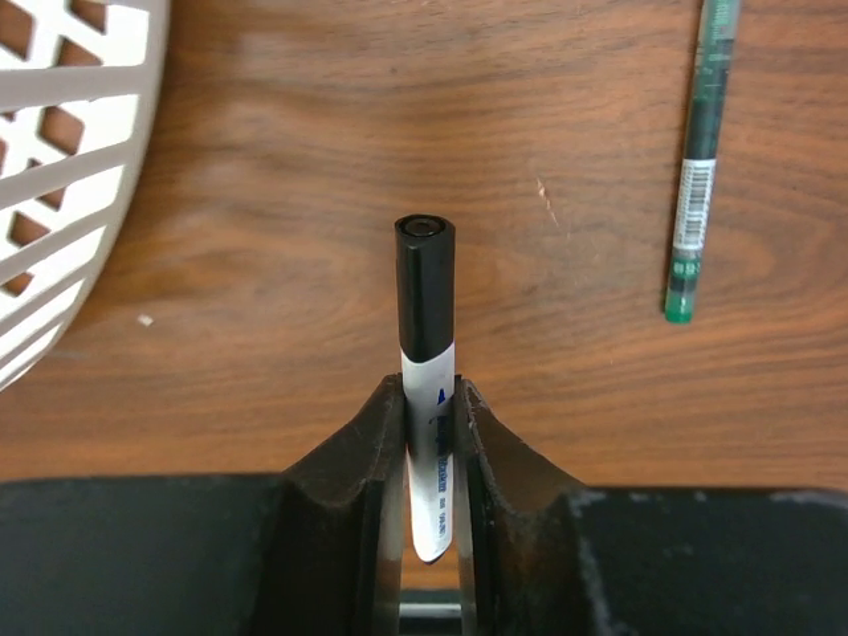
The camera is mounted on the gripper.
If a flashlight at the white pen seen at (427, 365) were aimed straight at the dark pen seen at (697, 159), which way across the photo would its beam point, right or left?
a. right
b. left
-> a
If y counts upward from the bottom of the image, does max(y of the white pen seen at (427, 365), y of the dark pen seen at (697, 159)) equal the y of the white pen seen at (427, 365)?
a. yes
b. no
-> b
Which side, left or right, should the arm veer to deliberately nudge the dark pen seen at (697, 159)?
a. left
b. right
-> b
